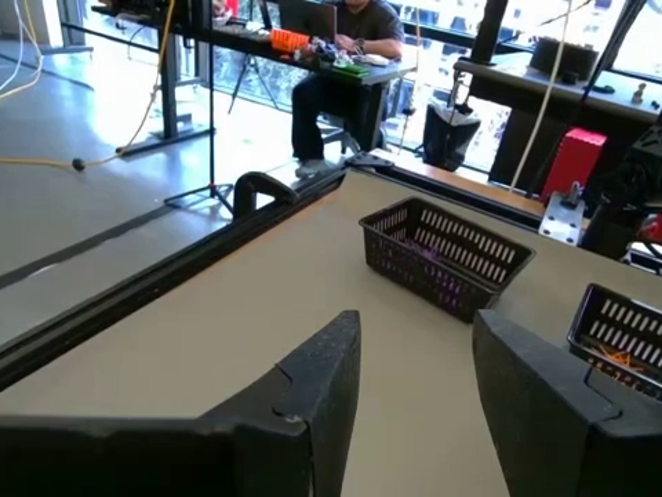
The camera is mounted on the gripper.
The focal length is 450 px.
> depth of the point at x=76, y=167
No need to be exact.
~2410mm
> depth of the point at x=142, y=439
No need to be exact.
~37mm
> depth of the point at x=538, y=354
No need to be exact.
~76mm
> depth of the point at x=519, y=308
No need to be exact.
~446mm
